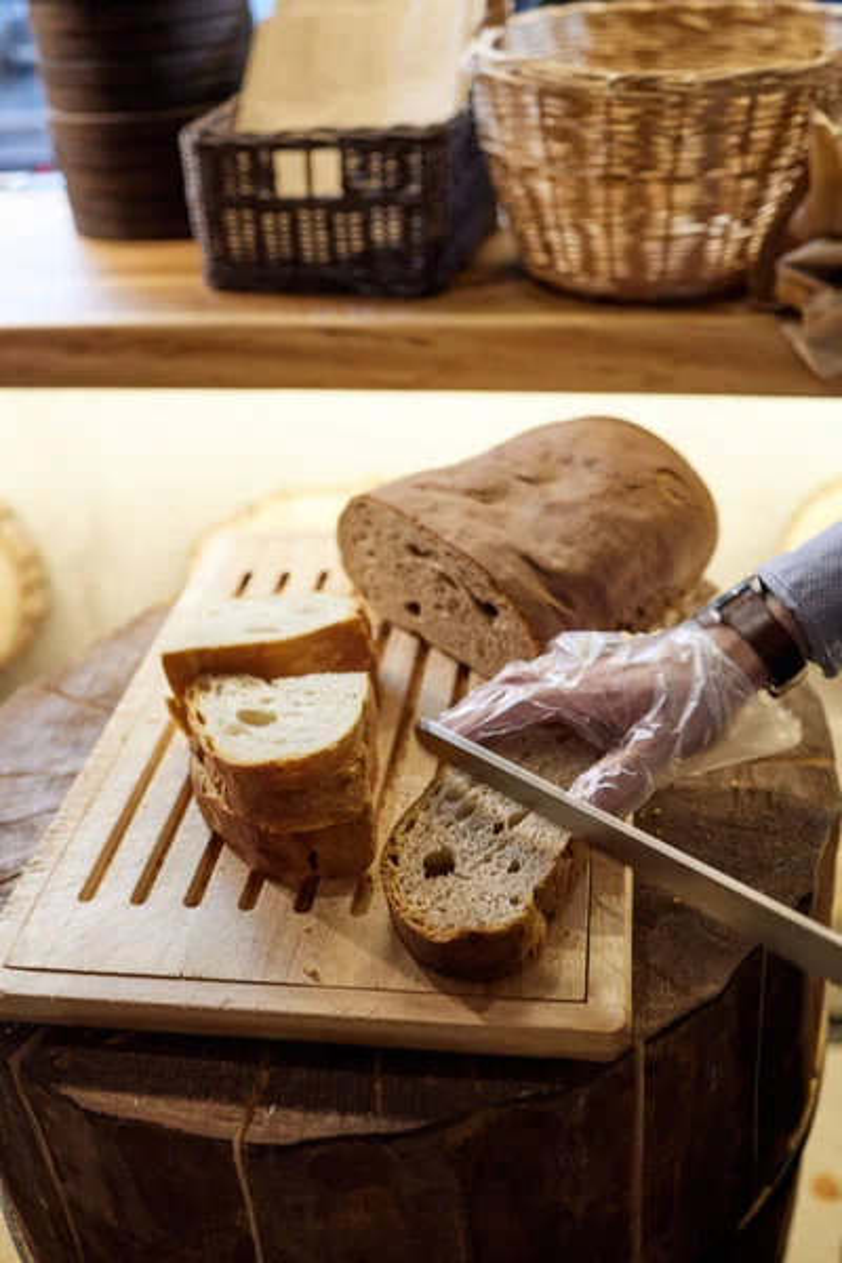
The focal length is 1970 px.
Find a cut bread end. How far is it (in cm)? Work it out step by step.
Position in the image: (483, 866)
Opposite edges: (428, 965), (556, 729)
Apparent size = √((556 - 428)² + (965 - 729)²) = 268 px
Physical size ≈ 13.9 cm
Depth = focal length × physical size / apparent size = 1970 × 13.9 / 268 = 102.2 cm
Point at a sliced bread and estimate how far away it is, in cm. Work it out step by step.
Position in the image: (533, 539)
Opposite edges: (352, 573), (714, 510)
Apparent size = √((714 - 352)² + (573 - 510)²) = 367 px
Physical size ≈ 22.8 cm
Depth = focal length × physical size / apparent size = 1970 × 22.8 / 367 = 122.4 cm
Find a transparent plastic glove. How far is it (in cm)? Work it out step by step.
Position in the image: (636, 708)
Opposite edges: (447, 712), (796, 720)
Apparent size = √((796 - 447)² + (720 - 712)²) = 349 px
Physical size ≈ 19.6 cm
Depth = focal length × physical size / apparent size = 1970 × 19.6 / 349 = 110.6 cm
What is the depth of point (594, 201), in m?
1.25
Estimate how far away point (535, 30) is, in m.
1.38
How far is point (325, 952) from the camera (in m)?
1.02
